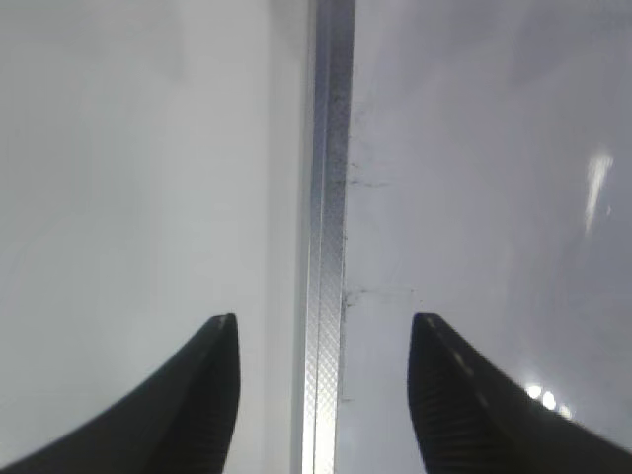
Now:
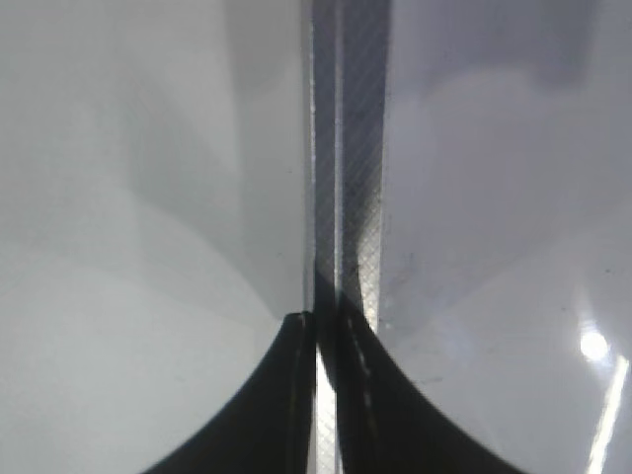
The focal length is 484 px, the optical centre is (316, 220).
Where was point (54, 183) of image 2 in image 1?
[172, 33]
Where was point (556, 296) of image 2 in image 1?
[446, 134]
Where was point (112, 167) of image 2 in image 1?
[204, 28]
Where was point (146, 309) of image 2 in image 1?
[211, 121]
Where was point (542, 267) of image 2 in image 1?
[437, 113]
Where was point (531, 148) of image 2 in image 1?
[427, 38]
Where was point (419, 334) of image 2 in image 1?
[369, 153]
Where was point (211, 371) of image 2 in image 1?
[245, 170]
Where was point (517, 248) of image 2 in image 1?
[423, 100]
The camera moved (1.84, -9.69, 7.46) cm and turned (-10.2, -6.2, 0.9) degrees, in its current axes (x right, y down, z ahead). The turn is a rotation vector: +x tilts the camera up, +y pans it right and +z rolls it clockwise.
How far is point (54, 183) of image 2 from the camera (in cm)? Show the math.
Same point in image 1: (172, 33)
Lens distortion: small
Corrected for the turn = (172, 33) rotated by (10.2, 6.2, -0.9) degrees = (214, -65)
Disparity in y = -65 - 183 = -248 px
Pixels from centre = -65 - 220 = -285 px
Depth = (focal length * move down - pixels from centre * move ahead) / disparity = (484 * (-9.69) - (-285) * 7.46) / (-248) = (-4689.96 - (-2126.1)) / (-248) = -2563.86 / (-248) = 10.3 cm
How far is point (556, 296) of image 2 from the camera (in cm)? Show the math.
Same point in image 1: (446, 134)
Lens distortion: small
Corrected for the turn = (446, 134) rotated by (10.2, 6.2, -0.9) degrees = (510, 33)
Disparity in y = 33 - 296 = -263 px
Pixels from centre = 33 - 220 = -187 px
Depth = (focal length * move down - pixels from centre * move ahead) / disparity = (484 * (-9.69) - (-187) * 7.46) / (-263) = (-4689.96 - (-1395.02)) / (-263) = -3294.94 / (-263) = 12.5 cm
